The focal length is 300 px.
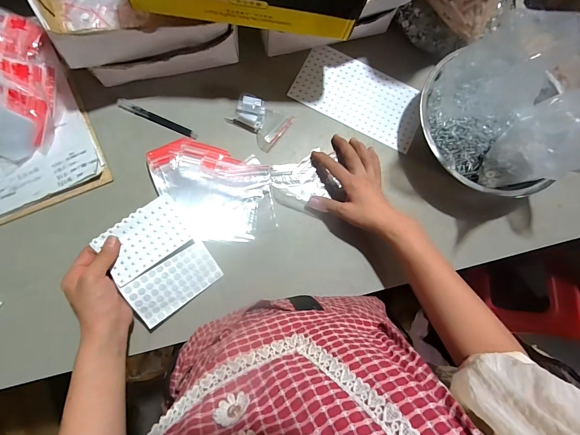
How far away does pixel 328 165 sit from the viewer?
1.534 feet

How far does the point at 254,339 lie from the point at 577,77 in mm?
685

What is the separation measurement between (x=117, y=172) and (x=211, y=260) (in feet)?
0.68

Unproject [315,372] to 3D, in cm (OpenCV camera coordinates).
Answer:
(1.9, 11.7, 22.4)

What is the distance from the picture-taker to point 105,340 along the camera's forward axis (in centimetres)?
35.9

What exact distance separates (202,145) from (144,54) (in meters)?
0.15

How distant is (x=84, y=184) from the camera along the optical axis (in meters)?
0.46

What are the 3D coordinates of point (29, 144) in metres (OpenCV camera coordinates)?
(-0.389, -0.110, 0.441)

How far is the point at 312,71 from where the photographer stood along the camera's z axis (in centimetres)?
52.7

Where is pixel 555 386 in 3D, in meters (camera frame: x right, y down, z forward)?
(0.233, 0.148, 0.260)

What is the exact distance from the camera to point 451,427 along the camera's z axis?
177 mm

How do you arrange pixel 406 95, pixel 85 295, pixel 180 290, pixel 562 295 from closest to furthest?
pixel 85 295 → pixel 180 290 → pixel 406 95 → pixel 562 295

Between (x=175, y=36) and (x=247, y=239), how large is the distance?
0.31 meters

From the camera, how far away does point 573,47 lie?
354 mm

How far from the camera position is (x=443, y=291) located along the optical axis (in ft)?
1.25

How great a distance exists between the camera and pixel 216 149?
0.46m

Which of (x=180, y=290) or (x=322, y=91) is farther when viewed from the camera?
(x=322, y=91)

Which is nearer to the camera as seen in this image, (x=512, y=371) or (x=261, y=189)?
(x=512, y=371)

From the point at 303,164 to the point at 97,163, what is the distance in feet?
1.05

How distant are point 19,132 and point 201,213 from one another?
0.29 metres

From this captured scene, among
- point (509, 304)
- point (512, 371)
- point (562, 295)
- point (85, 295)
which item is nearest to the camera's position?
point (512, 371)

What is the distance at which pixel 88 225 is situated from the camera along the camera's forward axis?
0.47 metres

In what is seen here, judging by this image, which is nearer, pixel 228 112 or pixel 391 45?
pixel 228 112
